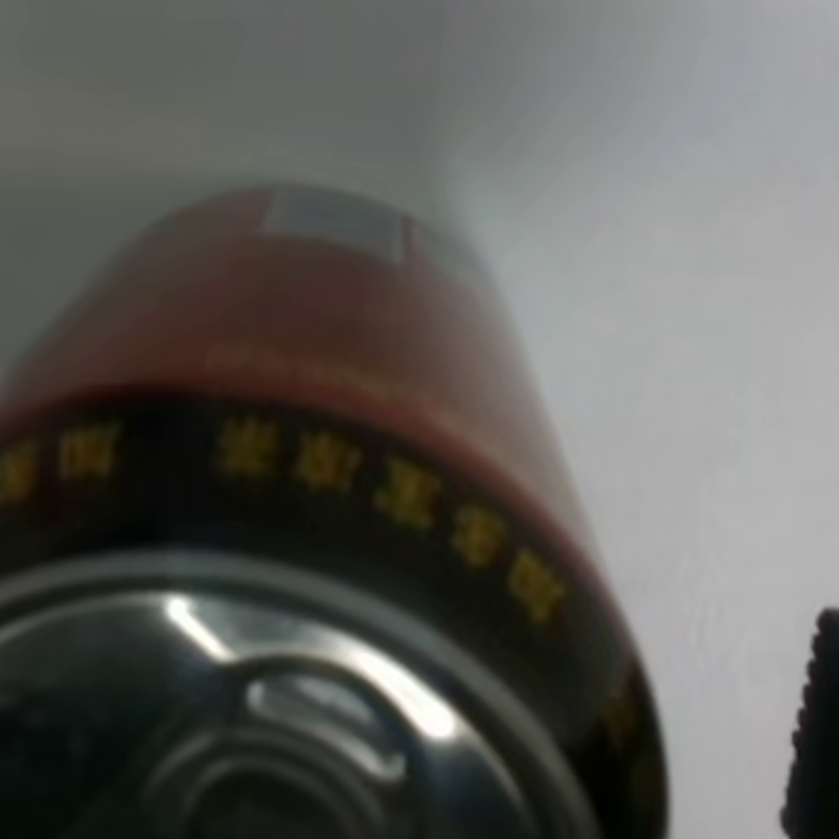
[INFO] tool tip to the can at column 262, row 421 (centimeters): 4.1
